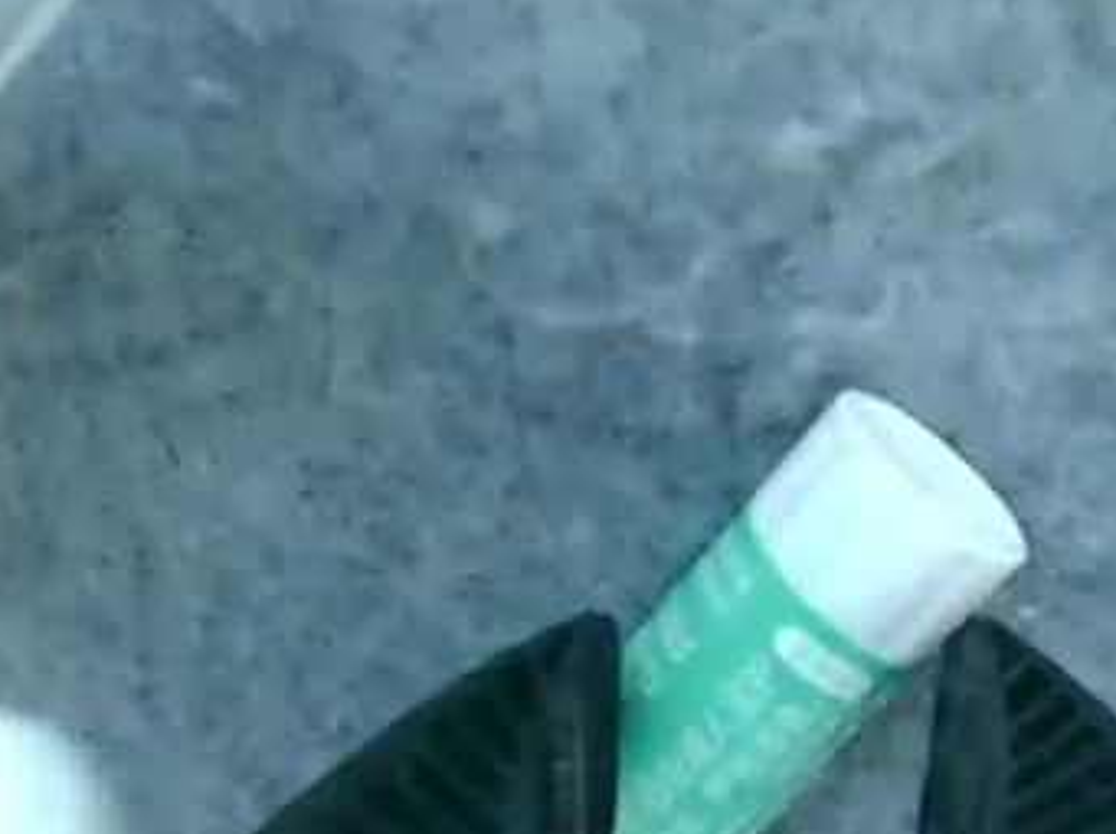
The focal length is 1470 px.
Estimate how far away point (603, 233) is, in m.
0.13
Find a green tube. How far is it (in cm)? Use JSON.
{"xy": [754, 698], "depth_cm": 12.0}
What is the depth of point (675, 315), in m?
0.13
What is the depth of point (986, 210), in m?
0.12
